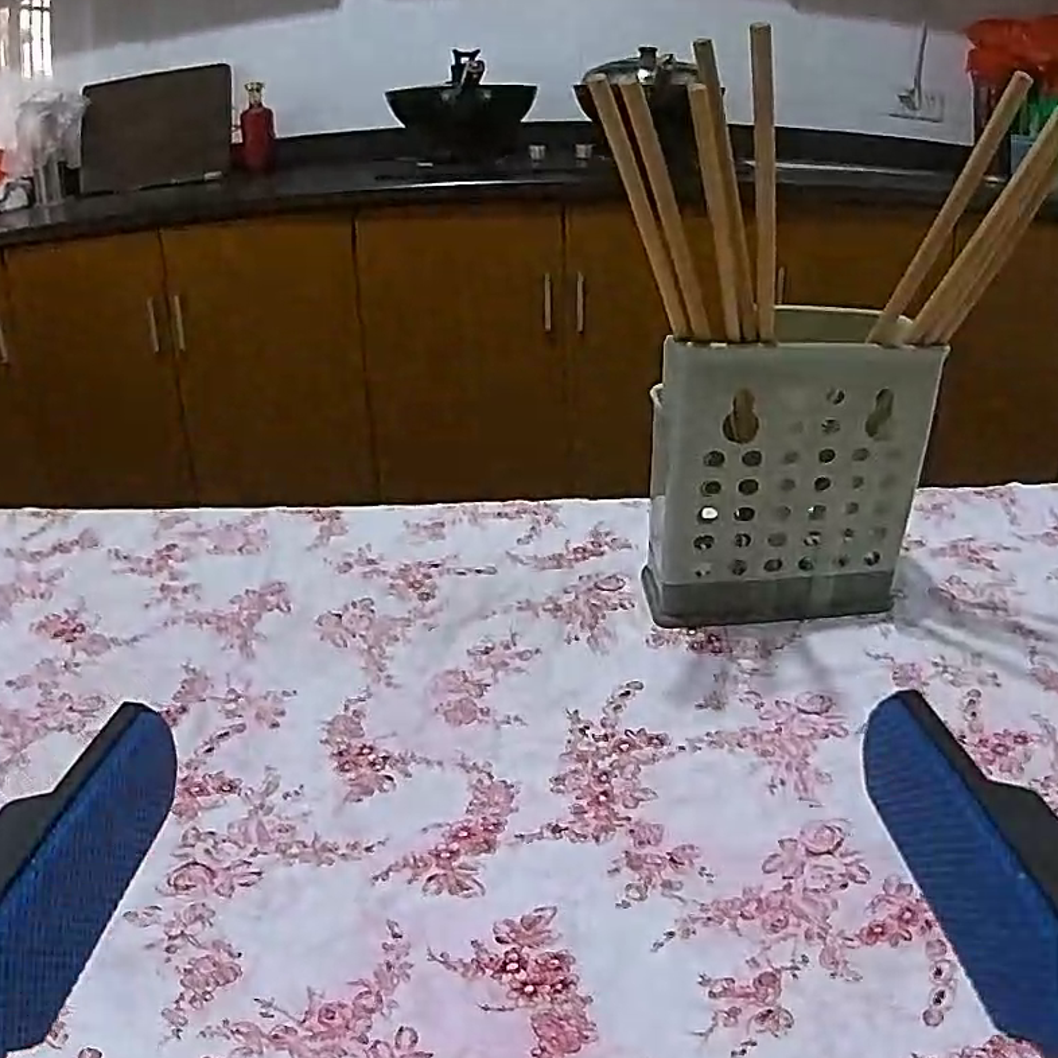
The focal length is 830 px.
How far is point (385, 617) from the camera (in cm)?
41.4
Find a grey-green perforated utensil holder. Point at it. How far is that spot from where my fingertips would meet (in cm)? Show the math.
Where the fingertips would meet: at (519, 683), depth ≈ 13.1 cm
Grey-green perforated utensil holder: at (789, 451), depth ≈ 36.9 cm
Forward = object depth - fingertip depth = 36.9 - 13.1 = 23.8 cm
Right of the fingertips ≈ 12.4 cm
Down from the fingertips ≈ -4.2 cm
Total distance = √(forward² + right² + down²) = √(23.8² + 12.4² + (-4.2)²) = 27.2 cm
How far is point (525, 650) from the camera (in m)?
0.389
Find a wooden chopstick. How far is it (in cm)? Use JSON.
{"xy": [602, 93], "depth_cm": 26.7}
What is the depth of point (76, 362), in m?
1.539
